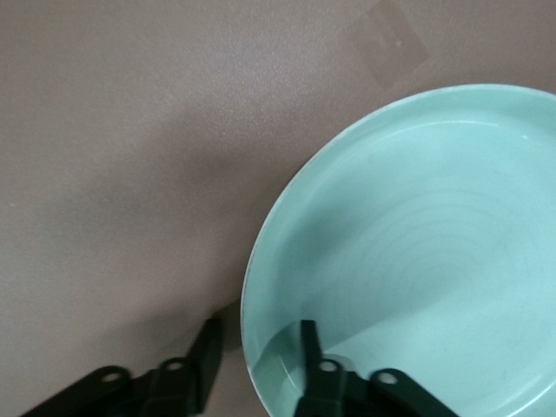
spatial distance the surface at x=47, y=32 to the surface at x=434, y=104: 0.151 meters
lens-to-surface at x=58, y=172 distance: 0.136 meters
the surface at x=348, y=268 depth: 0.151 meters
